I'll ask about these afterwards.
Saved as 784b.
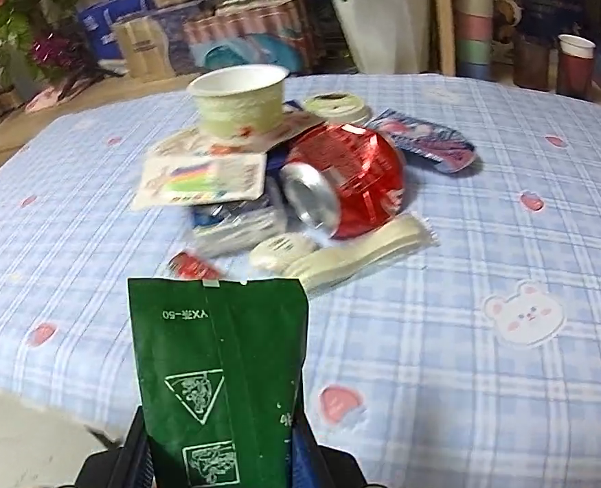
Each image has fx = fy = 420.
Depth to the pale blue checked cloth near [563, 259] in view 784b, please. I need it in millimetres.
308mm.
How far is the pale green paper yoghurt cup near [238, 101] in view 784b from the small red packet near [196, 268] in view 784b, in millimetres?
144mm.
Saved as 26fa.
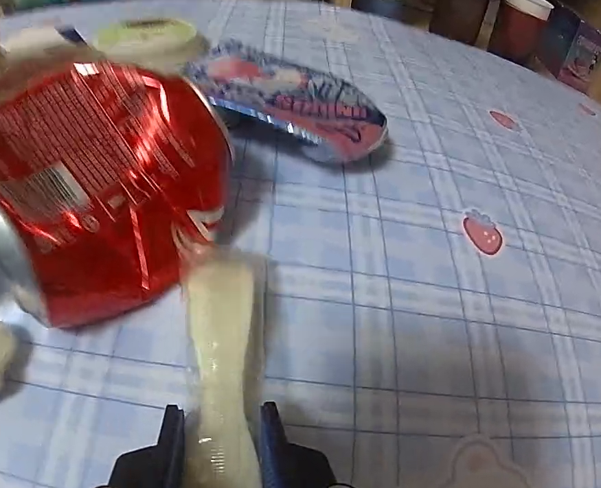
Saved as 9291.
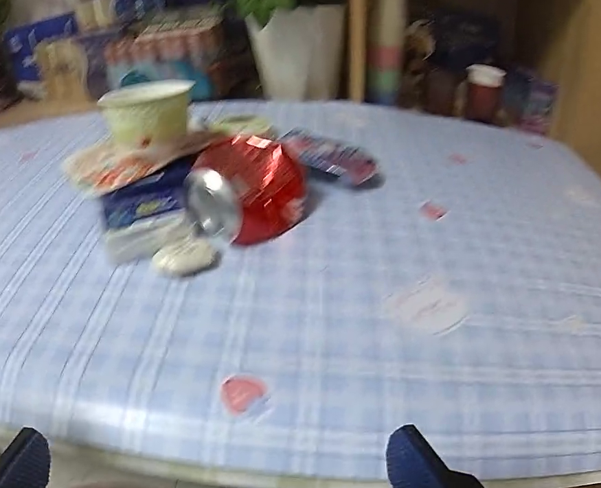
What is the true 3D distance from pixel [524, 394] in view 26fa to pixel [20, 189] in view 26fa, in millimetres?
205mm.
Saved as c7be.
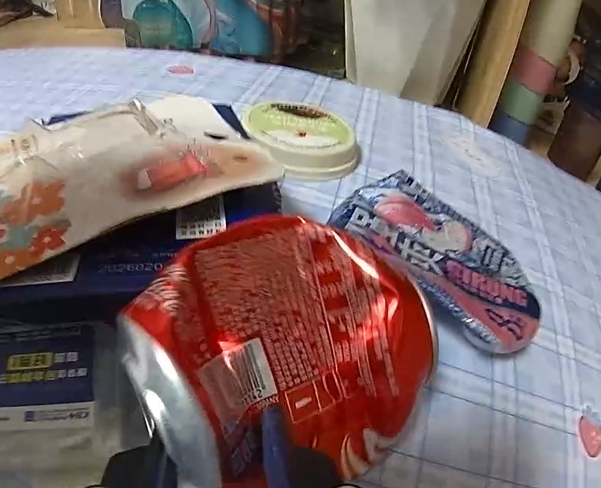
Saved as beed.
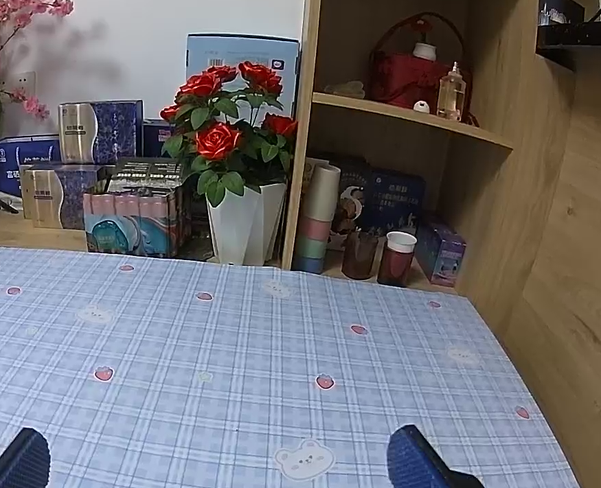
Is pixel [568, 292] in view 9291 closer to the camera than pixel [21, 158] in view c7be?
No.
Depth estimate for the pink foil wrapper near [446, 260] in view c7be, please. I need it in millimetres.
214mm.
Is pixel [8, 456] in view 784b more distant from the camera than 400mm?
Yes.
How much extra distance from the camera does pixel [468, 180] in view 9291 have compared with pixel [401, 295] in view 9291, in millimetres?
170mm.
